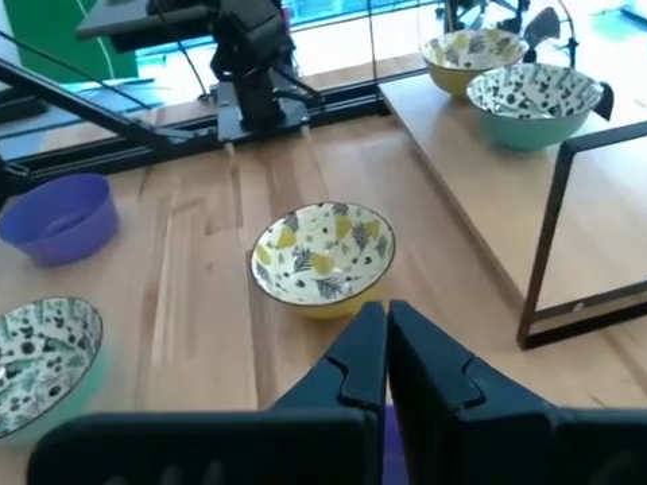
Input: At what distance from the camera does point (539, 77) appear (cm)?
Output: 43.7cm
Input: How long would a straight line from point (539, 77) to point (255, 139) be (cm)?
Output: 35.1cm
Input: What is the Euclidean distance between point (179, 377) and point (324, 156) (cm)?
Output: 31.4cm
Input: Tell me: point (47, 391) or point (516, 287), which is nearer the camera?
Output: point (516, 287)
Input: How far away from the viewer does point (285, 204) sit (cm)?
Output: 50.1cm
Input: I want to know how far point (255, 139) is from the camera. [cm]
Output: 59.8cm
